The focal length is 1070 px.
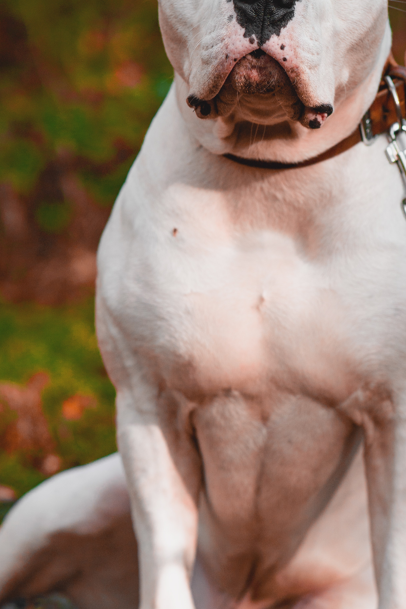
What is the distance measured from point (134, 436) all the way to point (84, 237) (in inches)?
172

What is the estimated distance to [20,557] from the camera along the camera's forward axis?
2899mm

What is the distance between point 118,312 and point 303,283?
0.44 metres

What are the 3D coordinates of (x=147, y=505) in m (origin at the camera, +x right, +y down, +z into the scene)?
(-0.13, 0.47, 2.52)

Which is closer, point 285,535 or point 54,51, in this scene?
point 285,535

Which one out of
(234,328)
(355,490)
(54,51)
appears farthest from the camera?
(54,51)

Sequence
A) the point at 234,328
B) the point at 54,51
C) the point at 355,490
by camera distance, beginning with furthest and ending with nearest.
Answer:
the point at 54,51 → the point at 355,490 → the point at 234,328

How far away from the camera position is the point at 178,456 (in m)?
2.56

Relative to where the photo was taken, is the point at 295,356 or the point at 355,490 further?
the point at 355,490

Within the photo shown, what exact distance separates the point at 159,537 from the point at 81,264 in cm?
424

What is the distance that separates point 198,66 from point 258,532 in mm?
1160

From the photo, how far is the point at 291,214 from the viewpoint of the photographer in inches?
93.7

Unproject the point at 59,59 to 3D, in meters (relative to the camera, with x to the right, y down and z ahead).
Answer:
(-1.04, -1.78, 7.80)

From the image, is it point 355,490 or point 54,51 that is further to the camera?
point 54,51

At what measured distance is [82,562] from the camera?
2.95 meters

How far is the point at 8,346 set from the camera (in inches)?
215

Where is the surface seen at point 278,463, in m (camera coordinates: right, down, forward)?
(0.18, 0.37, 2.52)

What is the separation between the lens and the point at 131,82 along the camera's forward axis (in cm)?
774

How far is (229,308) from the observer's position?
2.33 m

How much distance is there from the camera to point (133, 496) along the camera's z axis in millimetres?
2557

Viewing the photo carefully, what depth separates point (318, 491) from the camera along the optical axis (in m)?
2.65

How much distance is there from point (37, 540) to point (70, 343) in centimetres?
272

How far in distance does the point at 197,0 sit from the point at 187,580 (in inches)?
52.3
